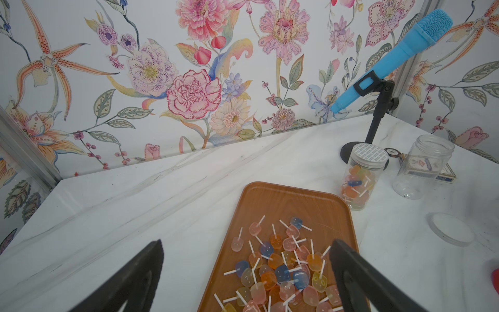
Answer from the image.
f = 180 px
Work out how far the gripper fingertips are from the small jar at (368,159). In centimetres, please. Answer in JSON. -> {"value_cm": 28.8}
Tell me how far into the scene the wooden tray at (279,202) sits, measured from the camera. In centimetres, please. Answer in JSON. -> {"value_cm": 38.1}
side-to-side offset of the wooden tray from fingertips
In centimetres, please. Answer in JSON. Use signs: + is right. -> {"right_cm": 7.1}
